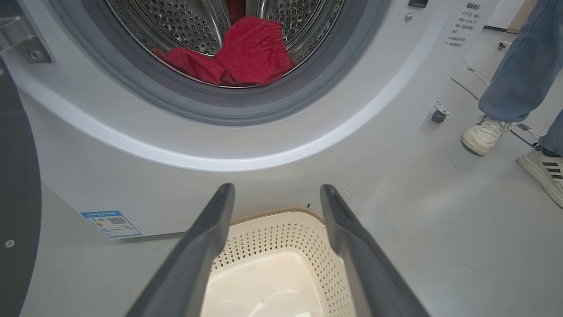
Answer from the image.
Is the surface at <85, 150> or the surface at <64, 255> the nearer one?
The surface at <85, 150>
Is the surface at <491, 248> or the surface at <59, 118> the nearer one?
The surface at <59, 118>
Is the surface at <255, 276> or the surface at <398, 62> the nearer one?
The surface at <398, 62>
